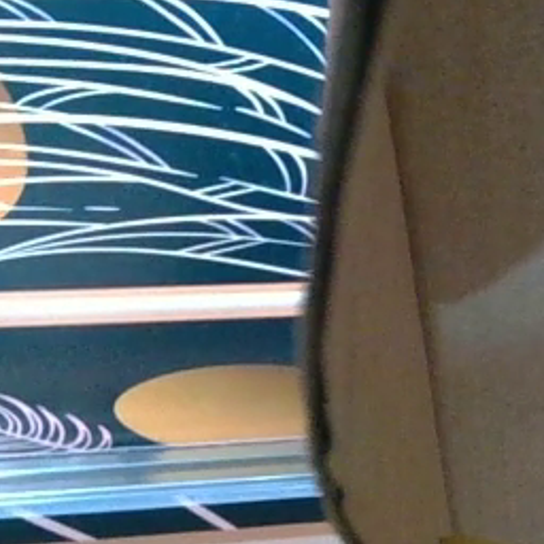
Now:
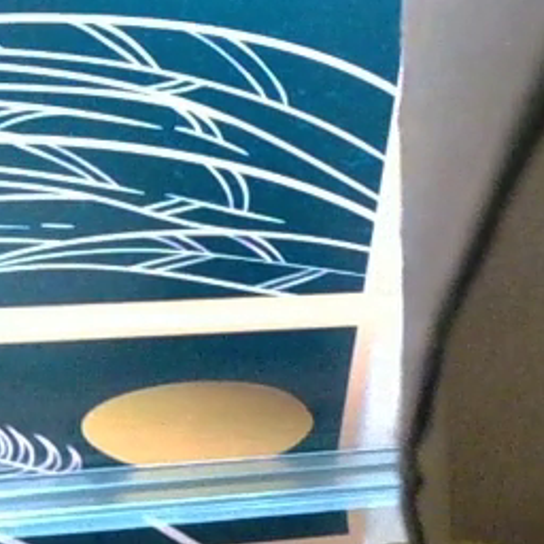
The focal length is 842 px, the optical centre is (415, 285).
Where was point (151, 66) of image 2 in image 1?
[215, 43]
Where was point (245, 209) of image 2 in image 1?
[302, 193]
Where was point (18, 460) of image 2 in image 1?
[47, 438]
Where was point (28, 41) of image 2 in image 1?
[82, 14]
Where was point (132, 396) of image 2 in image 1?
[170, 378]
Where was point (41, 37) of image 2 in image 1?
[96, 9]
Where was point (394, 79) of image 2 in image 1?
hidden
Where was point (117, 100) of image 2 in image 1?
[174, 79]
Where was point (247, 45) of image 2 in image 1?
[320, 21]
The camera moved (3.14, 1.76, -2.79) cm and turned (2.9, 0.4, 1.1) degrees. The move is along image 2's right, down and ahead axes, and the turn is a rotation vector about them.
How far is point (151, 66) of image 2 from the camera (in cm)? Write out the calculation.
Same point in image 1: (215, 43)
Lens distortion: small
Without the rotation = (215, 43) rotated by (-2.9, -0.4, -1.1) degrees = (207, 92)
Shift in x = 207 - 151 = 56 px
Pixels from centre = 207 - 415 = -208 px
Depth = (focal length * move right - pixels from centre * move ahead) / shift = (842 * 3.14 - (-208) * (-2.79)) / 56 = (2643.88 - 580.32) / 56 = 2063.56 / 56 = 36.8 cm
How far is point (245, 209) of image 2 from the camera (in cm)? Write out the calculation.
Same point in image 1: (302, 193)
Lens distortion: small
Without the rotation = (302, 193) rotated by (-2.9, -0.4, -1.1) degrees = (295, 238)
Shift in x = 295 - 245 = 50 px
Pixels from centre = 295 - 415 = -120 px
Depth = (focal length * move right - pixels from centre * move ahead) / shift = (842 * 3.14 - (-120) * (-2.79)) / 50 = (2643.88 - 334.8) / 50 = 2309.08 / 50 = 46.2 cm
